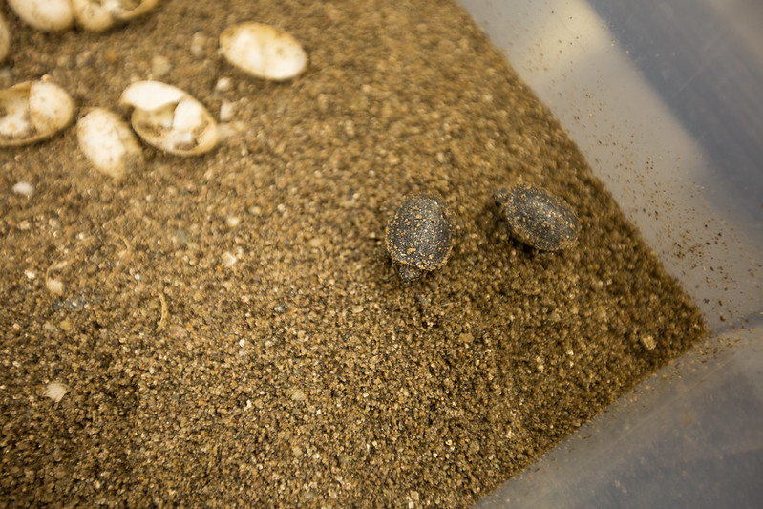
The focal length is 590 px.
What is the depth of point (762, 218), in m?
0.216
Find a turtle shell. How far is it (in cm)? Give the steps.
Location: (539, 217)
Edges: (496, 191), (577, 241)
Span in the image = √((577 − 496)² + (241 − 191)²) = 95 px
Actual span ≈ 3.2 cm
Distance = focal length × actual span ÷ span in the image = 590 × 3.2 ÷ 95 = 19.9 cm
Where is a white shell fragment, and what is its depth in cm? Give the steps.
Location: (170, 118)
Edges: (124, 90), (214, 146)
Span in the image = √((214 − 124)² + (146 − 90)²) = 106 px
Actual span ≈ 3.8 cm
Distance = focal length × actual span ÷ span in the image = 590 × 3.8 ÷ 106 = 21.2 cm
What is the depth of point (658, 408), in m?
0.214
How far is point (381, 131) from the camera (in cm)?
22.0
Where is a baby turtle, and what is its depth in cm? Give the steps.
Location: (419, 236)
Edges: (412, 280), (426, 195)
Span in the image = √((426 − 412)² + (280 − 195)²) = 86 px
Actual span ≈ 2.8 cm
Distance = focal length × actual span ÷ span in the image = 590 × 2.8 ÷ 86 = 19.2 cm
